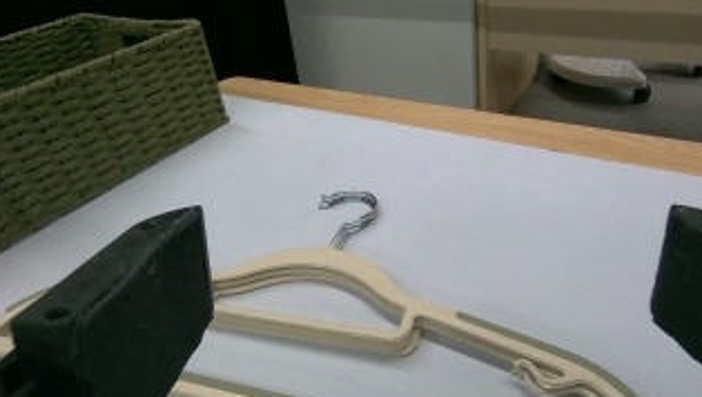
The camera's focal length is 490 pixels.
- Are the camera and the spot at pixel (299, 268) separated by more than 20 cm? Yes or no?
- yes
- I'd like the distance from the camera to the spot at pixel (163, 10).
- 125.9 cm
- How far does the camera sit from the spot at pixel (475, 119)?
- 55.0 cm
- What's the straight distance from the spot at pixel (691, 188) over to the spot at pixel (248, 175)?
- 38.9 cm
